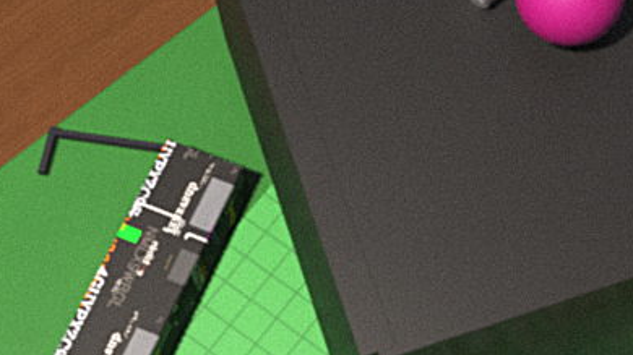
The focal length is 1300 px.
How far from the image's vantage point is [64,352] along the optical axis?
746 mm

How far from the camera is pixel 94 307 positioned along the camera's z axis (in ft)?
2.477

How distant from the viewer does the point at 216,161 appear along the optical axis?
0.786 metres

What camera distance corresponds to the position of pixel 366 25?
1.712 ft

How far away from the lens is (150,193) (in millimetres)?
781

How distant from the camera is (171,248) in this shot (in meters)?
0.766

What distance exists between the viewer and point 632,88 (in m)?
0.505

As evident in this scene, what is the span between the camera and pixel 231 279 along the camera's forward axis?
796 mm

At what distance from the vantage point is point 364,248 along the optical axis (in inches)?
19.10
